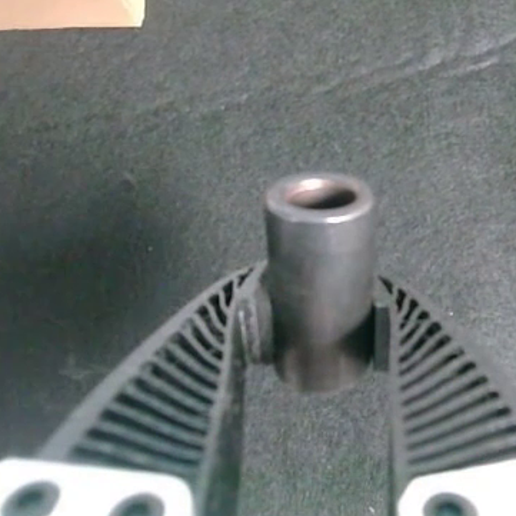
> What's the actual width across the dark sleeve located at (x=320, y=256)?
That'd be about 20 millimeters.
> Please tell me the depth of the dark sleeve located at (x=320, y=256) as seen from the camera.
Estimated at 113 millimeters.
